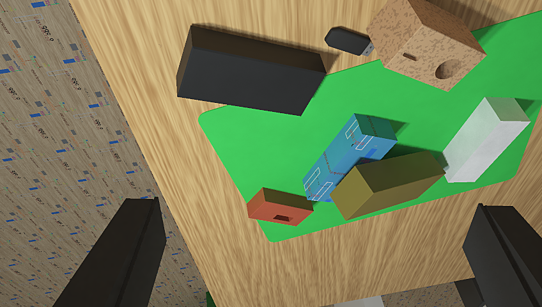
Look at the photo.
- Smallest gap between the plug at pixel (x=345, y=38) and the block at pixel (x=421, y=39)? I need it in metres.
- 0.006 meters.
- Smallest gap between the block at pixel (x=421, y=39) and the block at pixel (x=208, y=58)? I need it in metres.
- 0.046 meters.
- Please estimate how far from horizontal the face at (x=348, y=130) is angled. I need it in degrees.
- 90°.
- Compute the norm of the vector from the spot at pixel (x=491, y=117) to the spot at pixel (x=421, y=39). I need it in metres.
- 0.197 meters.
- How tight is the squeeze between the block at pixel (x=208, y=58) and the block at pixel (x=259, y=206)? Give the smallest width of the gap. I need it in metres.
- 0.162 meters.
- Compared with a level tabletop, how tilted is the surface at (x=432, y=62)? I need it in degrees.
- 0°.
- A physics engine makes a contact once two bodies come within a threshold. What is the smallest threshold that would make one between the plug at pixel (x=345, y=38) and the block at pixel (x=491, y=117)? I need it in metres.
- 0.174 meters.
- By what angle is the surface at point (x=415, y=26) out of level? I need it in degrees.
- 89°.
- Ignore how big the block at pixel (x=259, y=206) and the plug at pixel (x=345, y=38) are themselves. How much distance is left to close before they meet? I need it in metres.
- 0.225 meters.
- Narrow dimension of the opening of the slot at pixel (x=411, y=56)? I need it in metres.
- 0.004 meters.
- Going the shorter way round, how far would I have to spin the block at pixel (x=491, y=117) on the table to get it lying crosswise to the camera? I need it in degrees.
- 79°.
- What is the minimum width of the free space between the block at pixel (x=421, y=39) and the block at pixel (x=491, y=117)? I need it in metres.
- 0.116 meters.
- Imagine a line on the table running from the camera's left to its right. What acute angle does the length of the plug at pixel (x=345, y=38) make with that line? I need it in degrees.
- 26°.
